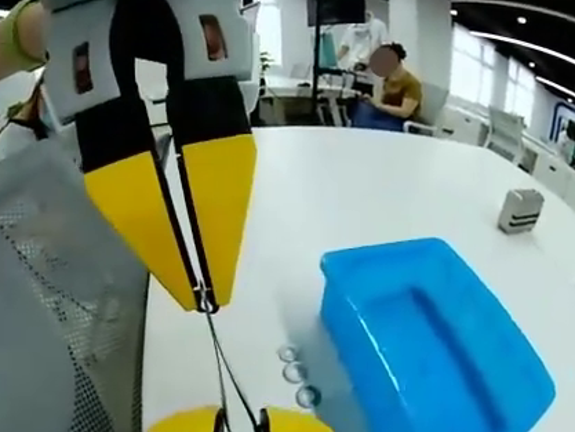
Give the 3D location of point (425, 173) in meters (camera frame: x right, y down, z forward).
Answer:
(0.278, -0.093, 0.536)

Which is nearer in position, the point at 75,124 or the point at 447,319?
the point at 75,124

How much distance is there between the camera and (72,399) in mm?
120

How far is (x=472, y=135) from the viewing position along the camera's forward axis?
2.44 metres

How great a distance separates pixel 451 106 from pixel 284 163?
3.20 metres

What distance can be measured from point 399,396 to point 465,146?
0.99 metres

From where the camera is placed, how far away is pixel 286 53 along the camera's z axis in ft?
11.60

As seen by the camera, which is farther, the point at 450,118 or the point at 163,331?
the point at 450,118

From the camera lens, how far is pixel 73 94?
0.07 metres

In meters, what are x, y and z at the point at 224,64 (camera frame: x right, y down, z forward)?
(-0.017, -0.047, 0.079)

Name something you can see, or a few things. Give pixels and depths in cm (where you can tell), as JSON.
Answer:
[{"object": "tweezers", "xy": [219, 376]}, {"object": "blue container", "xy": [443, 355], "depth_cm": 18.2}, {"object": "white table", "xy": [388, 196], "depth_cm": 41.6}]

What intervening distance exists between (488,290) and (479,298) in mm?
10

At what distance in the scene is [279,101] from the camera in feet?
8.48

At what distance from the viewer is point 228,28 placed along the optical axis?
3.14 inches

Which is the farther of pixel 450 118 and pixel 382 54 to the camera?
pixel 450 118

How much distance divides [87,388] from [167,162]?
0.43 metres

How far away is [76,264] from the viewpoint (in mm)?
178

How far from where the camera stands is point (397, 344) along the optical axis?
7.53 inches
